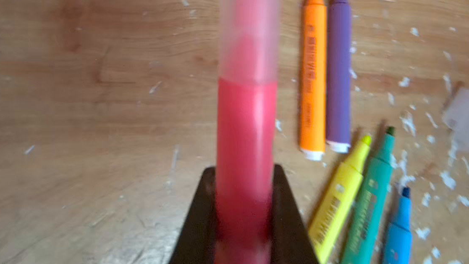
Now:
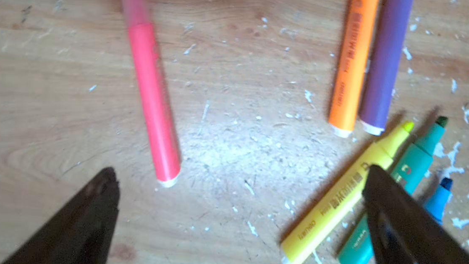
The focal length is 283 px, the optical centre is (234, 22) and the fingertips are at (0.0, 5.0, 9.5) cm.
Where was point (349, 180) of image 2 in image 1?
[328, 208]
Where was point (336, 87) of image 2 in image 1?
[303, 110]
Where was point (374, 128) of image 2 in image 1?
[341, 145]
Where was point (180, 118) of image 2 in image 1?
[145, 172]
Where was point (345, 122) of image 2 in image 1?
[317, 143]
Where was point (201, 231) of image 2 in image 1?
out of view
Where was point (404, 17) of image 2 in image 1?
[347, 39]
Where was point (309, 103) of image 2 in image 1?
[279, 132]
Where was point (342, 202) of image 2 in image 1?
[326, 234]
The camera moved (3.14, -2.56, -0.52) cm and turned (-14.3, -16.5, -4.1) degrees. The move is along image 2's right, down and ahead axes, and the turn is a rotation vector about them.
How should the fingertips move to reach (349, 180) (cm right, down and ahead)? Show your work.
In image 1: (328, 208)
Lens distortion: small
Corrected for the turn = (328, 208) rotated by (14.3, 16.5, 4.1) degrees = (399, 145)
Shift in x = 399 - 349 = 50 px
Pixels from centre = 399 - 234 = 165 px
Depth = (focal length * move right - pixels from centre * move ahead) / shift = (283 * 3.14 - 165 * (-0.52)) / 50 = (888.62 - (-85.8)) / 50 = 974.42 / 50 = 19.5 cm
Right of the camera ~ 7.9 cm
Down from the camera ~ 10.3 cm
Offset = (right, down, depth) - fingertips = (7.9, 10.3, 19.5) - (0.0, 5.0, 9.5) = (7.9, 5.3, 10.0) cm
Is that point where the fingertips would close? no
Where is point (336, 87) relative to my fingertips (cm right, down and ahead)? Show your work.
In image 1: (303, 110)
Lens distortion: small
Corrected for the turn = (303, 110) rotated by (14.3, 16.5, 4.1) degrees = (388, 50)
Shift in x = 388 - 336 = 52 px
Pixels from centre = 388 - 234 = 154 px
Depth = (focal length * move right - pixels from centre * move ahead) / shift = (283 * 3.14 - 154 * (-0.52)) / 52 = (888.62 - (-80.08)) / 52 = 968.7 / 52 = 18.6 cm
Right of the camera ~ 6.7 cm
Down from the camera ~ 4.0 cm
Offset = (right, down, depth) - fingertips = (6.7, 4.0, 18.6) - (0.0, 5.0, 9.5) = (6.7, -1.0, 9.1) cm
Is that point where the fingertips would close? no
